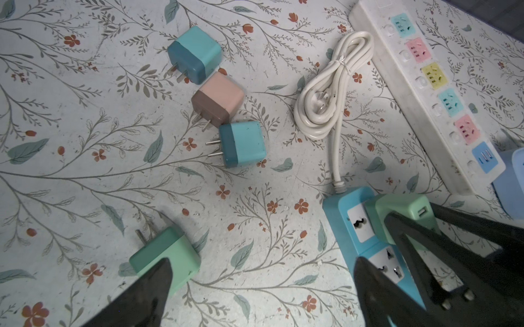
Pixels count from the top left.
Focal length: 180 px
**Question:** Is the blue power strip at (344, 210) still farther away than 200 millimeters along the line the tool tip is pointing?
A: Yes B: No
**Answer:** B

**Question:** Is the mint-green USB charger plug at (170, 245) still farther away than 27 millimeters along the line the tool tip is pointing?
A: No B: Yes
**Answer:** B

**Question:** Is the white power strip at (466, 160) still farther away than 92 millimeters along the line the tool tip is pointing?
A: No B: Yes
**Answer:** B

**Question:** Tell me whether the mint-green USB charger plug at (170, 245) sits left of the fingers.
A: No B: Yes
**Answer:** B

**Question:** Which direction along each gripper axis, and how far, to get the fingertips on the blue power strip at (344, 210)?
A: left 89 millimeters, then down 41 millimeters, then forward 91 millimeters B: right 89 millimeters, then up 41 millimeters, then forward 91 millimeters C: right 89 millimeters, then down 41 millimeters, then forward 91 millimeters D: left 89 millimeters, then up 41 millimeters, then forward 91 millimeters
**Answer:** C

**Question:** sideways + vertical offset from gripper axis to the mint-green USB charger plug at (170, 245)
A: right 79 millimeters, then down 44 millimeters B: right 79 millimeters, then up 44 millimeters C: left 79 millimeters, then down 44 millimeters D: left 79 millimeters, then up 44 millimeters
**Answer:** C

